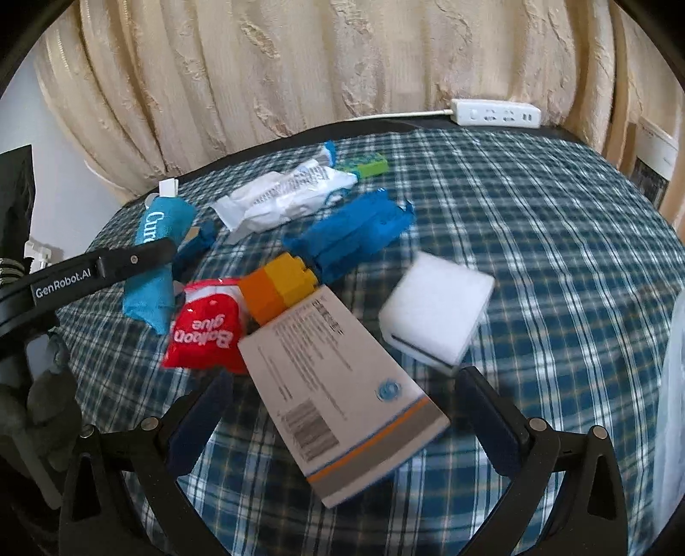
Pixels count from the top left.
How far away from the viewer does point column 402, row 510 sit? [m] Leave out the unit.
0.085
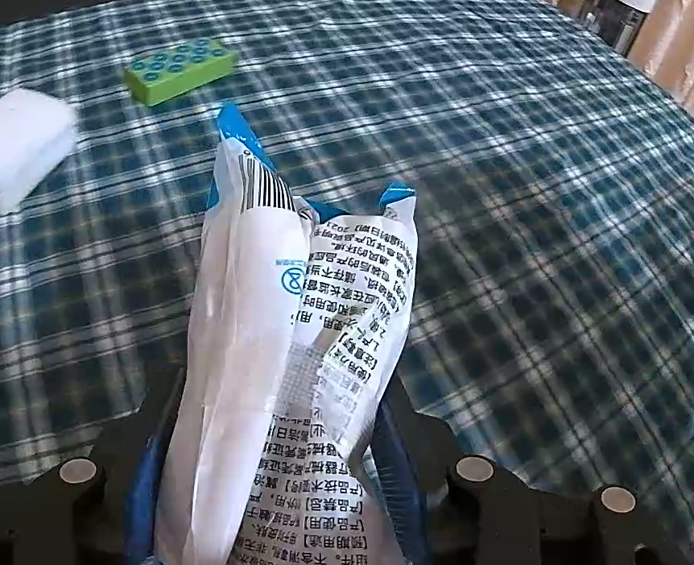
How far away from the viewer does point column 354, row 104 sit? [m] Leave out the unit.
0.279
